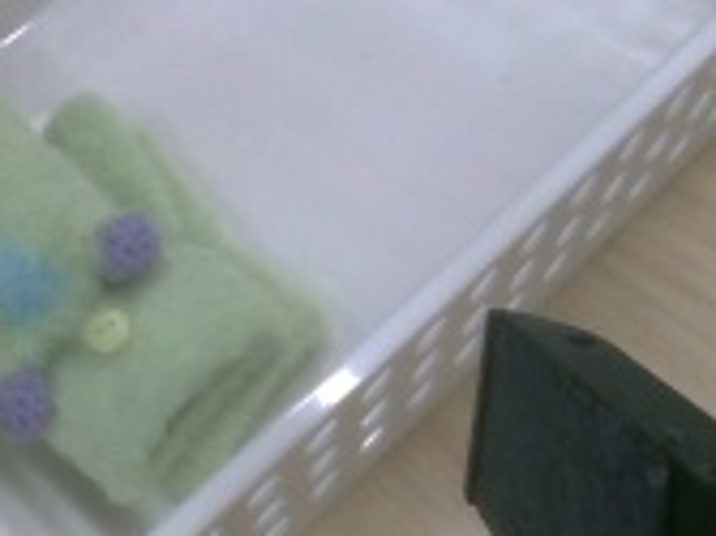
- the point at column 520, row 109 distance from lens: 28 cm
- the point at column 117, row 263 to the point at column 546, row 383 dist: 13 cm
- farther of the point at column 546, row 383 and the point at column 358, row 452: the point at column 358, row 452
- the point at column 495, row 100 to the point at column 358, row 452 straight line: 12 cm
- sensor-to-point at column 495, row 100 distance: 28 cm
